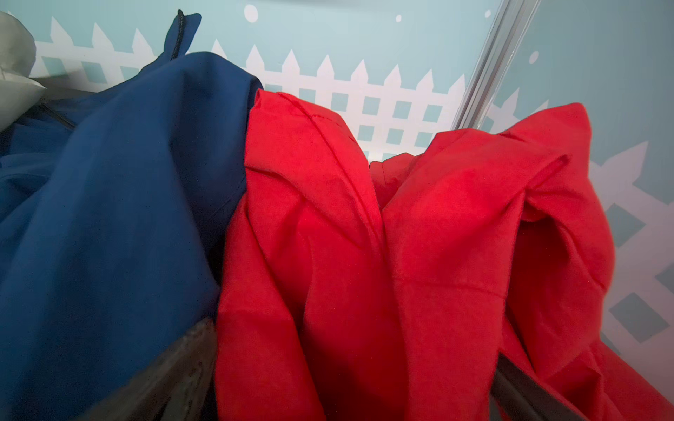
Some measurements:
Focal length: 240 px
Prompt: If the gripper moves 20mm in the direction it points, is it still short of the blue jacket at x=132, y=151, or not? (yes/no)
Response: Yes.

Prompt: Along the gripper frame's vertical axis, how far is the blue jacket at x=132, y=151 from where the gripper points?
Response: 61mm up.

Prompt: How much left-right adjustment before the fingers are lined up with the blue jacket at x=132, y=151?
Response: 88mm to the left.

